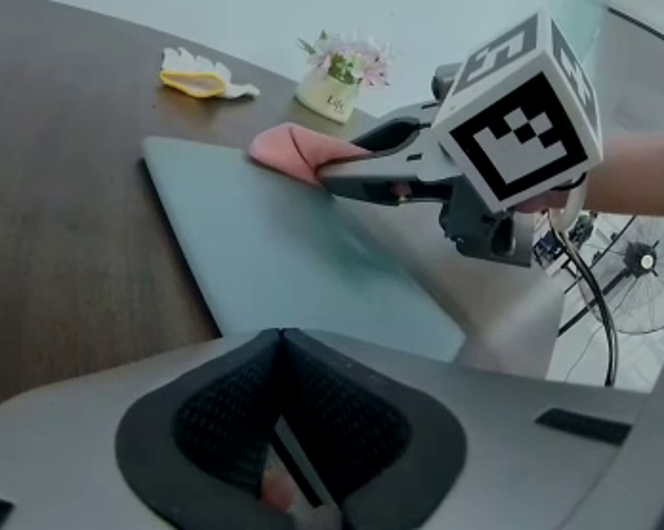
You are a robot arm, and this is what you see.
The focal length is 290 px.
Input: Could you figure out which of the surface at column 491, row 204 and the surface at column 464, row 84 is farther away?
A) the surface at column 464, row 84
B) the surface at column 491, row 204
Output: B
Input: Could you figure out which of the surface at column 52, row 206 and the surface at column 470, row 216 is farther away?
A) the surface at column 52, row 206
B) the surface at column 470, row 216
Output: B
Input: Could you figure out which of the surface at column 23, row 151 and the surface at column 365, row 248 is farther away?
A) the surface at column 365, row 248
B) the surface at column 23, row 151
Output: A
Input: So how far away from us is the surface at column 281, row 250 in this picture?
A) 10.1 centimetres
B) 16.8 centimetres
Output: B
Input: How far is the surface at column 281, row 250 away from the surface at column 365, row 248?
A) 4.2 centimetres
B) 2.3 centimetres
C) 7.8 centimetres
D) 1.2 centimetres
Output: C
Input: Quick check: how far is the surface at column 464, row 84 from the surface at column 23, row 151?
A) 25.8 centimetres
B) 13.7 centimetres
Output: A
